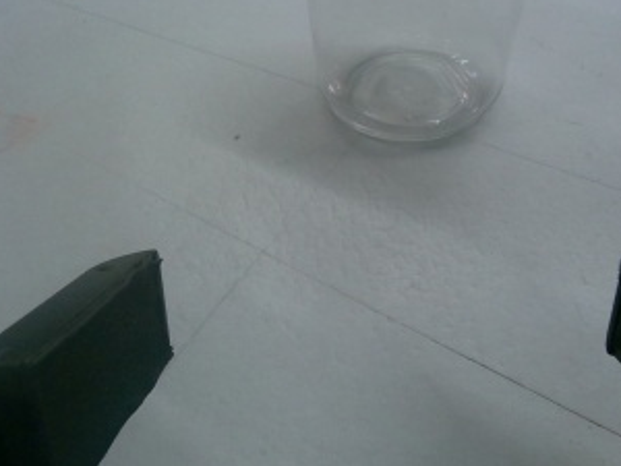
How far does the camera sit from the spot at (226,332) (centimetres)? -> Roughly 15.9 centimetres.
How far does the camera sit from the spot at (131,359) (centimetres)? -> Roughly 7.8 centimetres.
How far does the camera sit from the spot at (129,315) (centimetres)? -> Roughly 7.9 centimetres.
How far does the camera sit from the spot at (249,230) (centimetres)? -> Roughly 18.3 centimetres.
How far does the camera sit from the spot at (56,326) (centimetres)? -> Roughly 6.6 centimetres.
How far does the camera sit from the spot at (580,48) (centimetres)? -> Roughly 22.3 centimetres.
